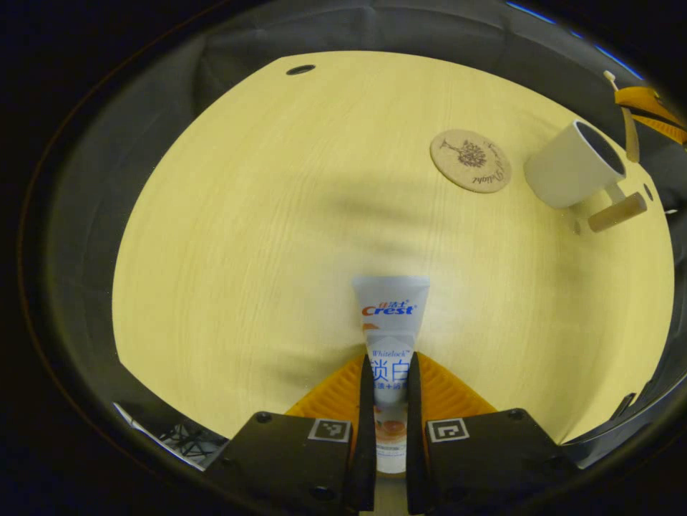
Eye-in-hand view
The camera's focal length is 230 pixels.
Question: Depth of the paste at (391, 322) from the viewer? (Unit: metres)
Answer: 0.128 metres

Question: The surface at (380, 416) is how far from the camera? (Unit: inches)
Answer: 4.1 inches

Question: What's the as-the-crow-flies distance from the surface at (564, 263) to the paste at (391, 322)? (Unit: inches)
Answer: 8.3 inches

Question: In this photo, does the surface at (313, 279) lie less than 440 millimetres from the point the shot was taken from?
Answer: yes

